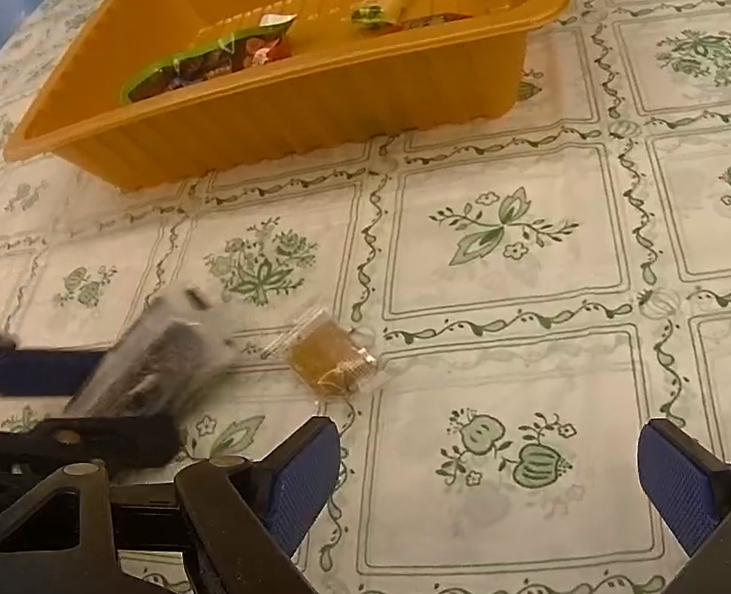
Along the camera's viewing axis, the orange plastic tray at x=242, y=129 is 28.0 cm out.
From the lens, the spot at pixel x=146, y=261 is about 29.5 cm away.
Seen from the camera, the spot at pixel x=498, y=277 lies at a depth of 22.0 cm.
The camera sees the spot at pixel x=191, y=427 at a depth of 22.9 cm.
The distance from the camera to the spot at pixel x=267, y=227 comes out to 27.8 cm.
